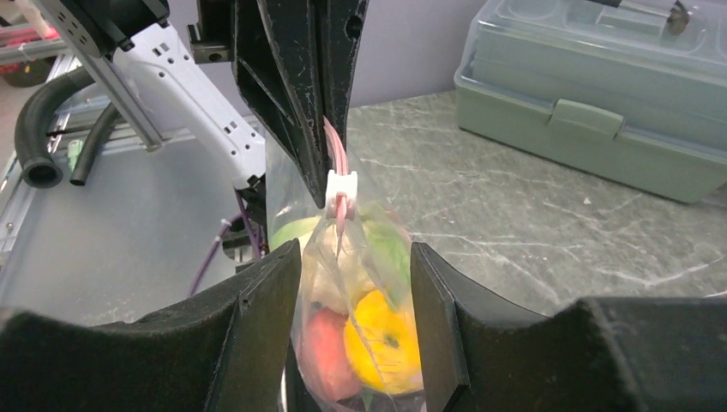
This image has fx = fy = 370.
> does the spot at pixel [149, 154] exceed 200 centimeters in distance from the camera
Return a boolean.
False
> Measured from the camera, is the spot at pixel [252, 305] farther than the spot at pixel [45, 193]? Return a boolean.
False
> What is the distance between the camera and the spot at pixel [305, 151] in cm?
Approximately 17.4 centimeters
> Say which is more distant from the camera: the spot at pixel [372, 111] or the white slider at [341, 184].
The spot at pixel [372, 111]
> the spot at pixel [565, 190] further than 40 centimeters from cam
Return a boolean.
True
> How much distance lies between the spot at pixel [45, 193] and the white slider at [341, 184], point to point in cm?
Approximately 78.3 centimeters
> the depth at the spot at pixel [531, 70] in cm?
Approximately 55.3 centimeters
